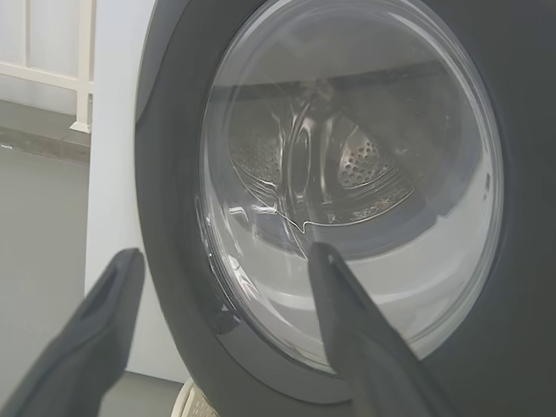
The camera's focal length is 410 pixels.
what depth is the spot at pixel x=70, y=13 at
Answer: Roughly 1293 mm from the viewpoint.
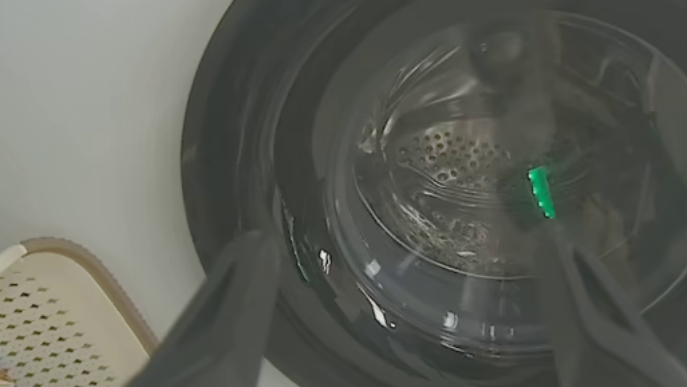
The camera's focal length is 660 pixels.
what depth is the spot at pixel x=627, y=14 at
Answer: Roughly 418 mm from the viewpoint.
